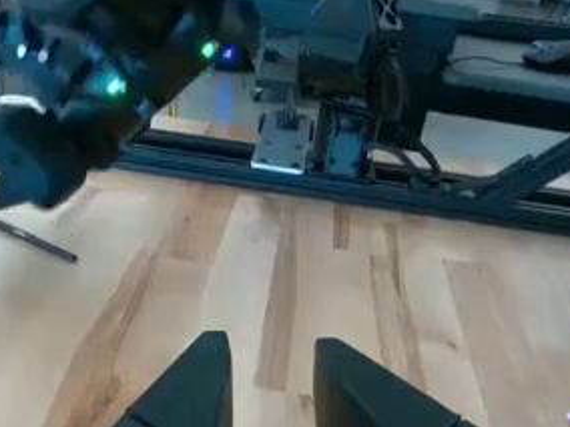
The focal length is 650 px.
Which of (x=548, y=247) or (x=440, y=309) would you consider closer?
(x=440, y=309)

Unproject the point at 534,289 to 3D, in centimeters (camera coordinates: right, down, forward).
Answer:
(18.9, 5.9, 51.4)

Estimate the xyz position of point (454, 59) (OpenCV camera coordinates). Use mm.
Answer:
(237, -217, 961)

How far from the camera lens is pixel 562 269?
0.55m

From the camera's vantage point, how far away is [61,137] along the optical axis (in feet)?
1.21

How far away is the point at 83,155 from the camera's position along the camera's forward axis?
15.20 inches

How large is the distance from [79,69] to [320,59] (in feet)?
0.78

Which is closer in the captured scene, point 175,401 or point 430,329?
point 175,401

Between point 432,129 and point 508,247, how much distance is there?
398 millimetres

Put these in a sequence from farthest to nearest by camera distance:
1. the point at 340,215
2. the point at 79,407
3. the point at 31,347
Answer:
the point at 340,215, the point at 31,347, the point at 79,407

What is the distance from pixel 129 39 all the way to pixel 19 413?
21.0 cm

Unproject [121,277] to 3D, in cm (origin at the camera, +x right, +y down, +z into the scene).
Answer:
(-11.4, 4.5, 44.2)

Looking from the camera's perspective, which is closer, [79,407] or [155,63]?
[79,407]

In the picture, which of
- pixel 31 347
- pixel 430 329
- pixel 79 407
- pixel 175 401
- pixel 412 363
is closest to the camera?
pixel 175 401

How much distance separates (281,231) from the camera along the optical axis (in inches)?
21.41

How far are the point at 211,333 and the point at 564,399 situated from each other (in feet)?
1.14

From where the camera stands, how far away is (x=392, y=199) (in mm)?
613

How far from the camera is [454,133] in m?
0.95

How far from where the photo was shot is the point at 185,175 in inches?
24.20

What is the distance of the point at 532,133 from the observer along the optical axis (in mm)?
909

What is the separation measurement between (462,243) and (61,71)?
1.166 feet

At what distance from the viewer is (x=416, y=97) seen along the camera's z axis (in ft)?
3.06
